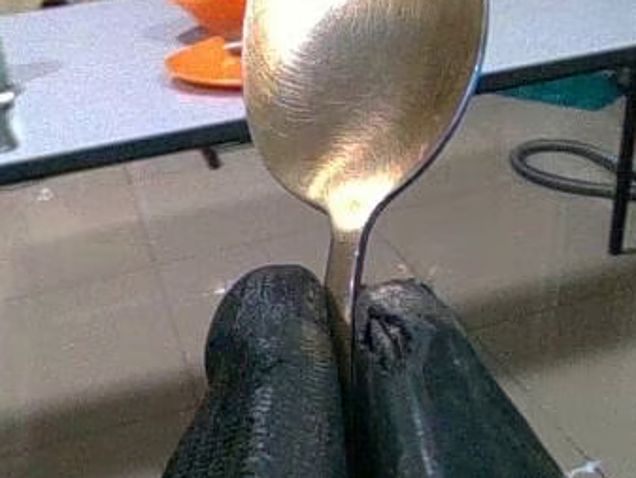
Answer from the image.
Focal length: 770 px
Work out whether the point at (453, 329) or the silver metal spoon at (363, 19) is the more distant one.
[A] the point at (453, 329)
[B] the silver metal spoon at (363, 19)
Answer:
[B]
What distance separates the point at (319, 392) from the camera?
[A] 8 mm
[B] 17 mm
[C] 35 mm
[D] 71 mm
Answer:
[D]
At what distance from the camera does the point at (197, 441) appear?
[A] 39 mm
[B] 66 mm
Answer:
[B]
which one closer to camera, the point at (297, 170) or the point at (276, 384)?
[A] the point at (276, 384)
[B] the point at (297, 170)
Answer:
[A]
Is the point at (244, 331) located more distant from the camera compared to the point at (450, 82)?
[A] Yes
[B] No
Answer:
[B]
